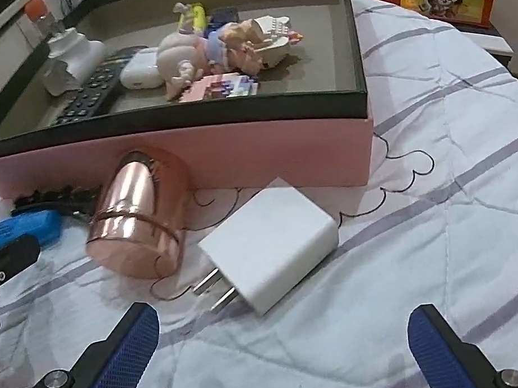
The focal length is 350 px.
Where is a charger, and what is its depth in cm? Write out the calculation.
Position in the image: (280, 234)
Endpoints: (229, 217), (293, 287)
Size in pixels = √((293 − 229)² + (287 − 217)²) = 95 px
Physical size ≈ 4.1 cm
Distance = focal length × physical size / size in pixels = 350 × 4.1 / 95 = 15.1 cm
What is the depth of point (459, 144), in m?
0.178
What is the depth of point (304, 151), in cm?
15.8
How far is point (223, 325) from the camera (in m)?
0.146
